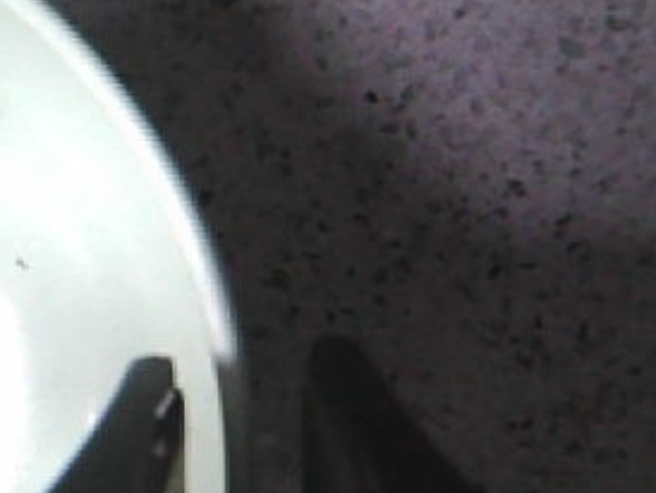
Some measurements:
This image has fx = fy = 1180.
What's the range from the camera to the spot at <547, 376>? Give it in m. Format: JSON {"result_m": 0.174}
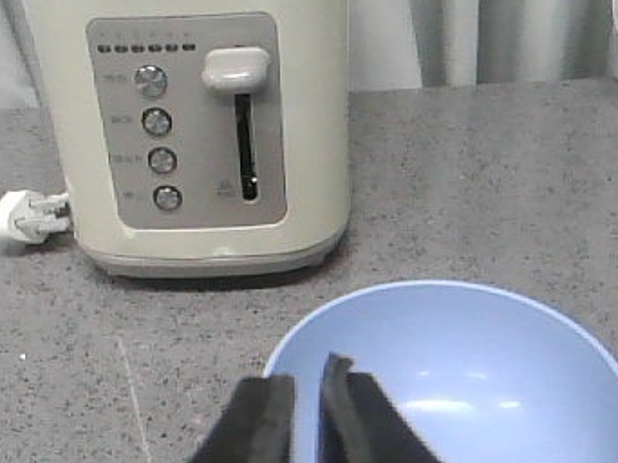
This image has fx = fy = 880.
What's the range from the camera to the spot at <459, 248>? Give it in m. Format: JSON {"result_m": 0.497}
